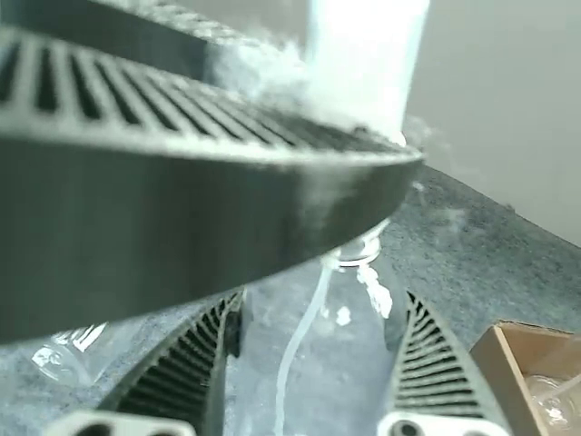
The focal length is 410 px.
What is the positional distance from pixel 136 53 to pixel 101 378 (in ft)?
0.59

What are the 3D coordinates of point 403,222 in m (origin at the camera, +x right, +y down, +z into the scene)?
(0.092, 0.004, 0.366)

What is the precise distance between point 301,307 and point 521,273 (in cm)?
32.2

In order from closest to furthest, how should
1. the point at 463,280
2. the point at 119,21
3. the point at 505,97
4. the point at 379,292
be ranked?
the point at 119,21 → the point at 379,292 → the point at 463,280 → the point at 505,97

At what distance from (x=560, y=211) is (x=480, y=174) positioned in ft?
0.27

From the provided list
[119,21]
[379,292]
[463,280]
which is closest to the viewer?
[119,21]

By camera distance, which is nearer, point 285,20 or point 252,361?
point 252,361

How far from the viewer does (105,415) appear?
0.07 metres

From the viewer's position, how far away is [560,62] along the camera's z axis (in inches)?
14.16

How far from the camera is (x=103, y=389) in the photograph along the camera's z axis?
0.20m

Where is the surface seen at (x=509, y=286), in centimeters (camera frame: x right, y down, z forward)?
(17.1, 5.6, 33.6)

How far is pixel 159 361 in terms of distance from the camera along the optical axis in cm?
8.5

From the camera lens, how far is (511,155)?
1.355 ft

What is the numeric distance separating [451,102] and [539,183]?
0.392ft

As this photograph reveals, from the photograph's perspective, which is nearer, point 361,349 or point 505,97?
point 361,349

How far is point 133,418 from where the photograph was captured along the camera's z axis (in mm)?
70

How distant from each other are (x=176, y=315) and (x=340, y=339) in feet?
0.55

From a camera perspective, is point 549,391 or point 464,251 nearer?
point 549,391

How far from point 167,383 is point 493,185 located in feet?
1.40

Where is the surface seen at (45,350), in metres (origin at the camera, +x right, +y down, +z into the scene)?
(-0.125, 0.065, 0.202)

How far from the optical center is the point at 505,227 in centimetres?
40.2

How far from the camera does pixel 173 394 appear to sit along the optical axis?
0.08 meters

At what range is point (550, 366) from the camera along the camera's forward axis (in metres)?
0.26
